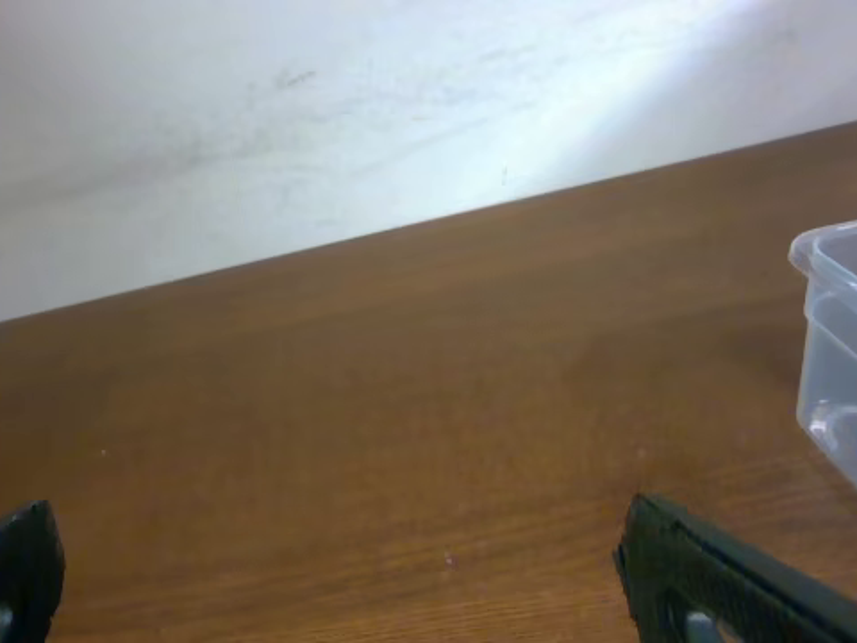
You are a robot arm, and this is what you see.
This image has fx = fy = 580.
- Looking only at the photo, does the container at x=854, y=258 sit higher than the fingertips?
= yes
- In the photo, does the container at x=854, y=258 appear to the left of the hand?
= no
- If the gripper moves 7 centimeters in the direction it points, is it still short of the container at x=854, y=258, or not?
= yes
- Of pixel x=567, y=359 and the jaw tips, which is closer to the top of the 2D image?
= pixel x=567, y=359
